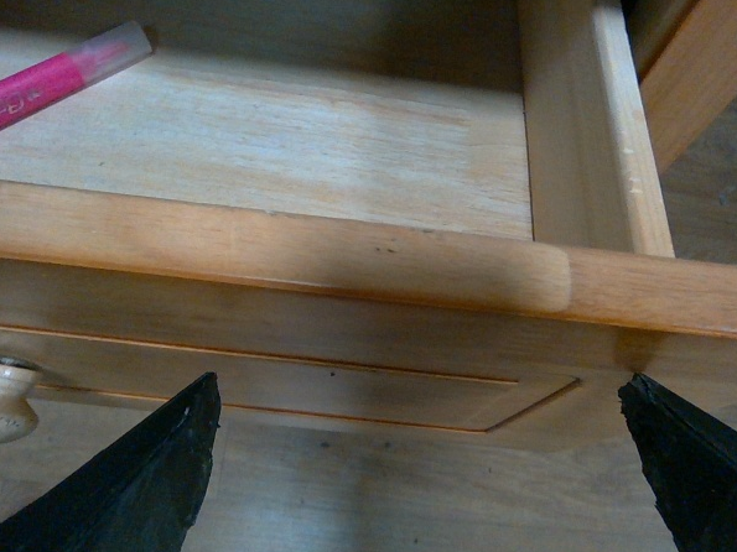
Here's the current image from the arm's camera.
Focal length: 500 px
The marker at column 52, row 83 is how far from the camera?
=> 8.7 in.
How far does point column 72, row 448 lie from the point of view of this shot?
=> 16.9 in.
Can you tell how far point column 5, row 292 is from the camera?
=> 3.6 in.
How much distance lies between the marker at column 52, row 83 and point column 441, row 107, point to point?
=> 7.0 in.
Please identify which of point column 392, row 263 and point column 271, row 24 is nearest the camera.
=> Point column 392, row 263.
For this image, determine the depth of point column 432, row 123.
=> 9.3 in.
Point column 441, row 107: less than 6.7 in from camera? Return a boolean.
=> False
